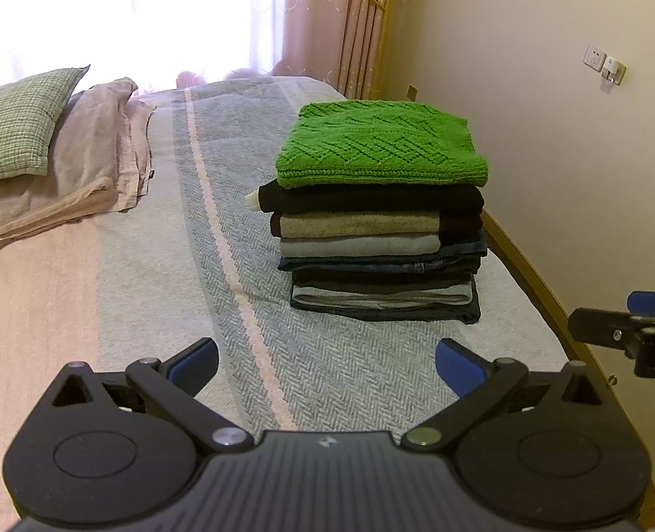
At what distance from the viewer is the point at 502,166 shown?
1.31 meters

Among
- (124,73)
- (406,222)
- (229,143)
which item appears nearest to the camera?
(406,222)

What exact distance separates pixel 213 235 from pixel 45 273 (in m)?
0.40

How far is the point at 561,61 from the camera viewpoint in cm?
85.6

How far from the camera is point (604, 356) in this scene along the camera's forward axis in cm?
93.6

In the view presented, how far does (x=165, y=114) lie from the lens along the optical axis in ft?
3.06

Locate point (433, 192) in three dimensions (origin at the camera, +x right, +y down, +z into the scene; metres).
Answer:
(0.131, -0.091, 0.391)

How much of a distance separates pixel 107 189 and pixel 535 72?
4.975 ft

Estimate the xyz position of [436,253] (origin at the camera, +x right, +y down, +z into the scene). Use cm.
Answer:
(15.0, -1.7, 44.2)

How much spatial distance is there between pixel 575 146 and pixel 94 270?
1.53m

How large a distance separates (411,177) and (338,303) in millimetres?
237

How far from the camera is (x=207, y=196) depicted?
686mm

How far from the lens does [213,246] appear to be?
603 mm

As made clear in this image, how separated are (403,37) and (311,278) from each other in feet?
6.00

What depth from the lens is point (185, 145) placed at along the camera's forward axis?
0.81 meters

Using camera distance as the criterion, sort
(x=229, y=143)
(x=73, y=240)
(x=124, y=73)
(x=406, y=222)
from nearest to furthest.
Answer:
1. (x=406, y=222)
2. (x=73, y=240)
3. (x=229, y=143)
4. (x=124, y=73)

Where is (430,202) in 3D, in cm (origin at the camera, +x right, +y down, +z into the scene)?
(12.8, -7.9, 39.5)

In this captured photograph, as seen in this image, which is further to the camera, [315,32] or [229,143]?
[315,32]

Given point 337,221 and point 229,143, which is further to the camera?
point 229,143

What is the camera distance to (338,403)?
1.474 ft

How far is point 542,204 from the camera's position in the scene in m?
1.16

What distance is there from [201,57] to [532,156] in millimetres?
1658

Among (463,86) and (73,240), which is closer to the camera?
(73,240)
